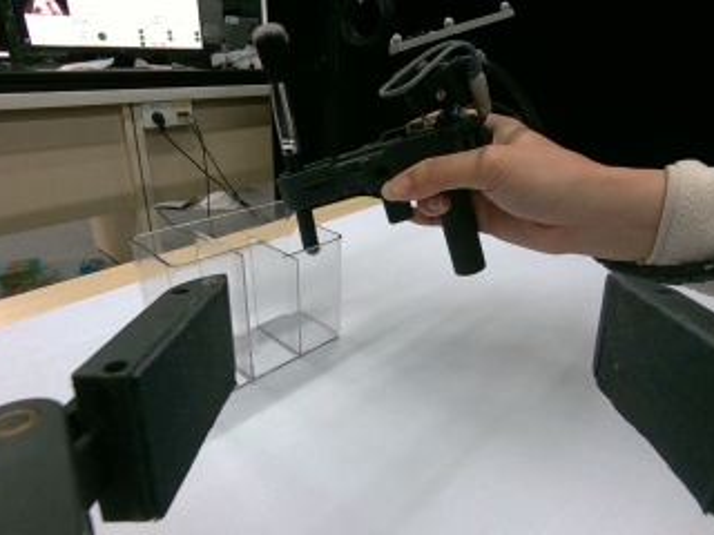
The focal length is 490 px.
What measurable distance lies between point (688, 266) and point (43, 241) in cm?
231.8

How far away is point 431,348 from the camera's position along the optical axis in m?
0.379

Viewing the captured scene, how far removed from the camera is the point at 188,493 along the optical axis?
0.255 meters

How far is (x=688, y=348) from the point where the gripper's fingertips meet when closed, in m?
0.055

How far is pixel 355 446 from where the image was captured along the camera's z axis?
0.938 ft

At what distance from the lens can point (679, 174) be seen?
26.7cm

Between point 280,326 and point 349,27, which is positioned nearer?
point 280,326

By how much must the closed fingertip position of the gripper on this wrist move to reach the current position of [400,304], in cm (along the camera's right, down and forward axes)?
(2.6, 2.6, 32.9)

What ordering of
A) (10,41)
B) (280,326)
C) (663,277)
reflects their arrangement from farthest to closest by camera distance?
(10,41) → (280,326) → (663,277)

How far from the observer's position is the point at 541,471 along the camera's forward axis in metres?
0.269

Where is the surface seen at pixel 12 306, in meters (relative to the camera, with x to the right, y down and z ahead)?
(-0.321, 0.036, 0.462)

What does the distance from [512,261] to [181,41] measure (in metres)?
1.467

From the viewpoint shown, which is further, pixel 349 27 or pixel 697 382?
pixel 349 27

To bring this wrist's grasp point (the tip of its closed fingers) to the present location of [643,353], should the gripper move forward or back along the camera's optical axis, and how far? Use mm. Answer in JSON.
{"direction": "back", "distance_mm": 28}

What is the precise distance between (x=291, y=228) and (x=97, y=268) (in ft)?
5.271

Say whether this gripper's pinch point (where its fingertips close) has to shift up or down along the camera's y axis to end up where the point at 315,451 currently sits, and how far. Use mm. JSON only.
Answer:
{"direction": "down", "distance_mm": 100}

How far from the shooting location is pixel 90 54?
4.810ft

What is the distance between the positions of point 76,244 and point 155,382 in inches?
87.36

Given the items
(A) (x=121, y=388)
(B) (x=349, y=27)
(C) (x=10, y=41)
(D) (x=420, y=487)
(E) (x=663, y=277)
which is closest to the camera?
(A) (x=121, y=388)

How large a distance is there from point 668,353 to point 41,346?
16.33 inches

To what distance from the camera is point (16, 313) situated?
450mm

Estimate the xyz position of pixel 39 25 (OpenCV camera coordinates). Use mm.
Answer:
(-883, -674, 1375)

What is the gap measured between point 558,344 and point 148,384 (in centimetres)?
37.6

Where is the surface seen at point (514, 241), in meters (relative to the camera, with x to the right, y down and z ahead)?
(0.108, -0.018, 0.327)

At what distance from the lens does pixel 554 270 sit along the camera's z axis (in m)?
0.517

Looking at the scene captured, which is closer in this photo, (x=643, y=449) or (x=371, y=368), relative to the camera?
(x=643, y=449)

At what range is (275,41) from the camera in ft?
1.009
